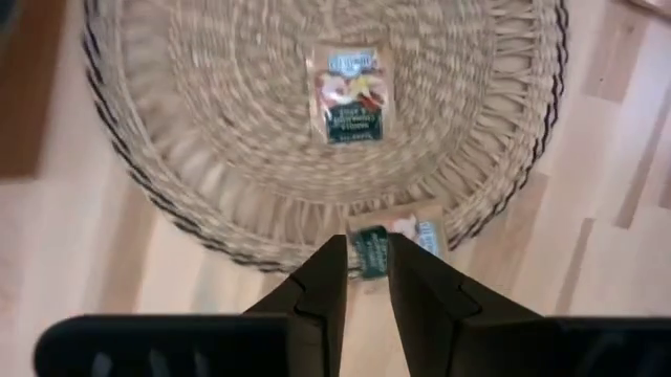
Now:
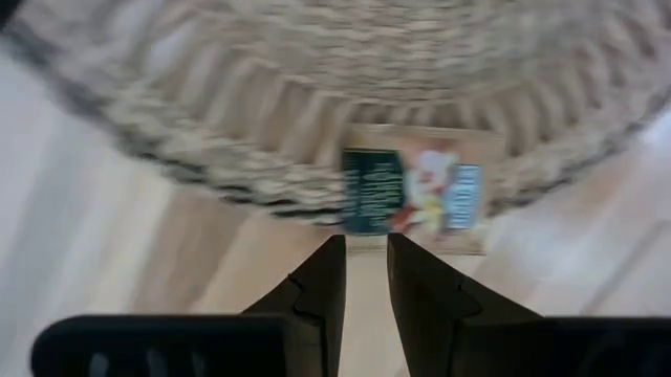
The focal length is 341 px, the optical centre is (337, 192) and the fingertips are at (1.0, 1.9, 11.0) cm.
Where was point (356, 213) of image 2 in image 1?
[367, 265]
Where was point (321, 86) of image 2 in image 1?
[329, 202]
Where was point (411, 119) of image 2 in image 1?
[384, 205]
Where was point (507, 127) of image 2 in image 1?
[445, 191]
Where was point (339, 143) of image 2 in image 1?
[346, 229]
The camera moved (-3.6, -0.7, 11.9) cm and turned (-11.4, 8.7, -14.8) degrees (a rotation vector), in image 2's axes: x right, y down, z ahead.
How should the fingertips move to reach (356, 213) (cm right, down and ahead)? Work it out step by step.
In image 1: (367, 265)
Lens distortion: small
With the camera's turn undone = (367, 265) rotated by (11.4, -8.7, 14.8) degrees = (305, 195)
Parallax in x = 305 - 356 = -51 px
Pixels from centre = 305 - 337 = -32 px
Depth = (focal length * move right - pixels from centre * move ahead) / parallax = (341 * (-3.6) - (-32) * 11.9) / (-51) = (-1227.6 - (-380.8)) / (-51) = -846.8 / (-51) = 16.6 cm
Right of the camera = (x - centre x) * depth / focal length = (356 - 337) * 16.6 / 341 = 0.9 cm
Down from the camera = (y - centre y) * depth / focal length = (213 - 192) * 16.6 / 341 = 1.0 cm
From the fingertips = (right, down, depth) - fingertips = (0.9, 1.0, 16.6) - (1.0, 1.9, 11.0) = (-0.1, -0.9, 5.6) cm
Between the fingers? no
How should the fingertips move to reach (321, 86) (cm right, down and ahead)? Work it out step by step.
In image 1: (329, 202)
Lens distortion: small
With the camera's turn undone = (329, 202) rotated by (11.4, -8.7, 14.8) degrees = (283, 125)
Parallax in y = 125 - 86 = 39 px
Pixels from centre = 125 - 192 = -67 px
Depth = (focal length * move down - pixels from centre * move ahead) / parallax = (341 * (-0.7) - (-67) * 11.9) / 39 = (-238.7 - (-797.3)) / 39 = 558.6 / 39 = 14.3 cm
Right of the camera = (x - centre x) * depth / focal length = (321 - 337) * 14.3 / 341 = -0.7 cm
Down from the camera = (y - centre y) * depth / focal length = (86 - 192) * 14.3 / 341 = -4.4 cm
From the fingertips = (right, down, depth) - fingertips = (-0.7, -4.4, 14.3) - (1.0, 1.9, 11.0) = (-1.7, -6.3, 3.3) cm
Between the fingers? no
